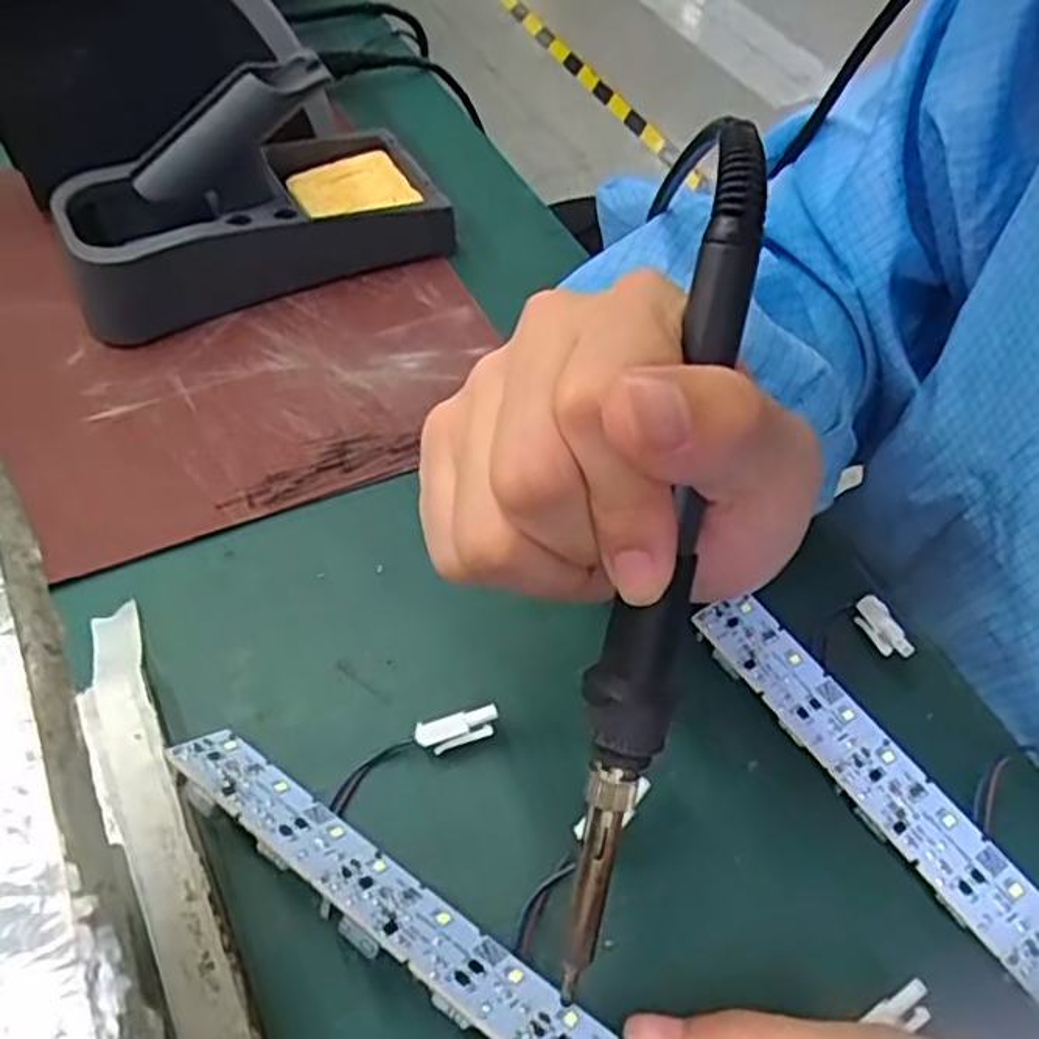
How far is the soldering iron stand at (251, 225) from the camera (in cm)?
38.9
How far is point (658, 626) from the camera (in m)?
0.187
